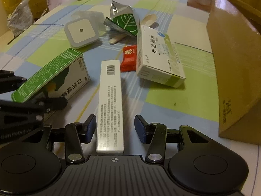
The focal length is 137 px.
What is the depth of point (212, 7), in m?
0.25
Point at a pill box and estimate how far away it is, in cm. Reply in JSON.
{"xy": [158, 57], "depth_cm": 19.2}
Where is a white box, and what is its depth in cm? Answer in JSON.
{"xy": [110, 104], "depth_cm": 13.0}
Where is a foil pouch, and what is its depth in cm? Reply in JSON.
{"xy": [124, 20], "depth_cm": 26.9}
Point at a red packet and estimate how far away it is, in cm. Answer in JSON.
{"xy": [130, 58], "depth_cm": 22.6}
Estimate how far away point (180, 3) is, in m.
0.44
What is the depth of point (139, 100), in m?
0.19
